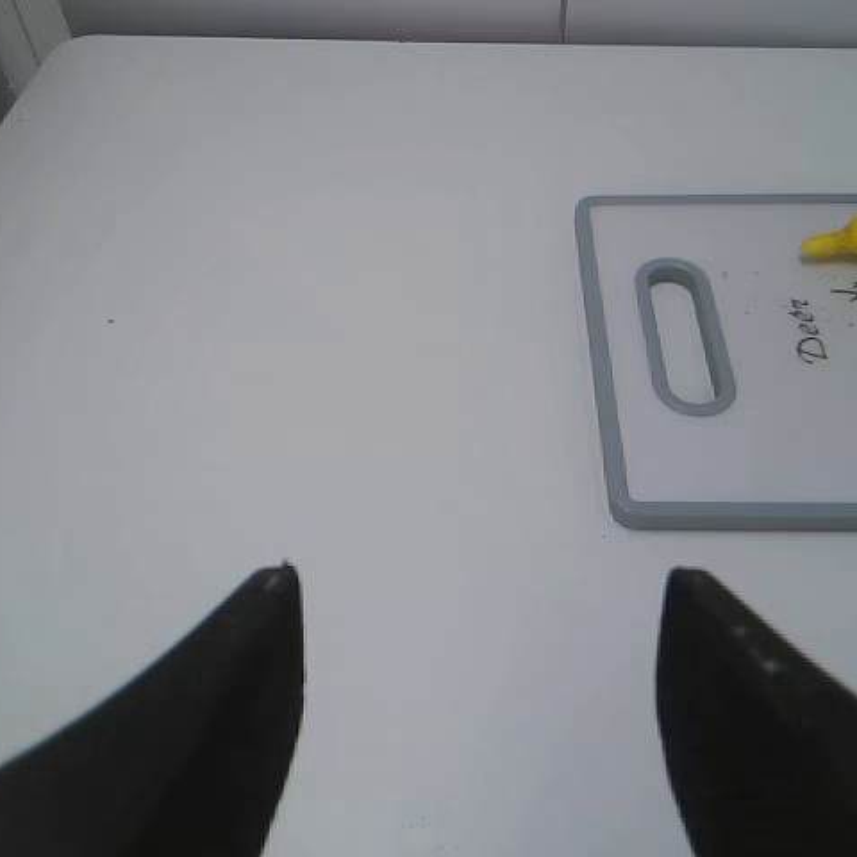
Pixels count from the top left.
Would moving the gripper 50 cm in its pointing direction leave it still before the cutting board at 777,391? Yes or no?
no
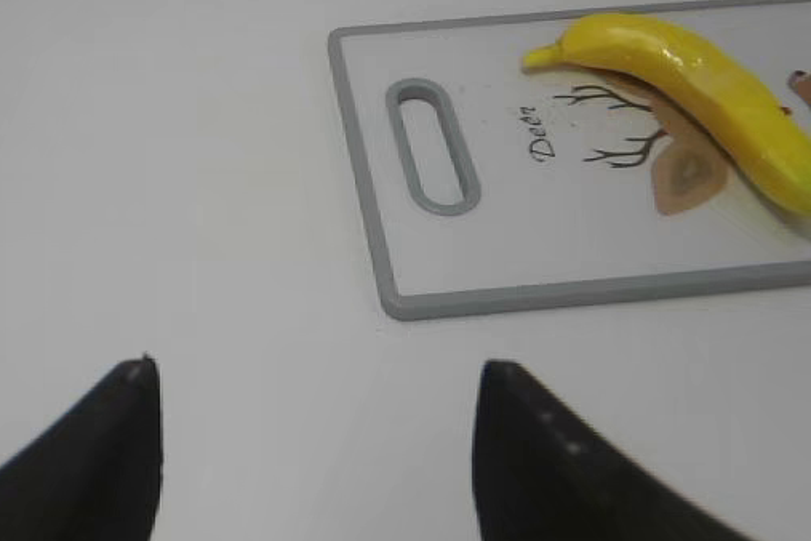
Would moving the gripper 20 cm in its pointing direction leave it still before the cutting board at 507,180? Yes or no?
yes
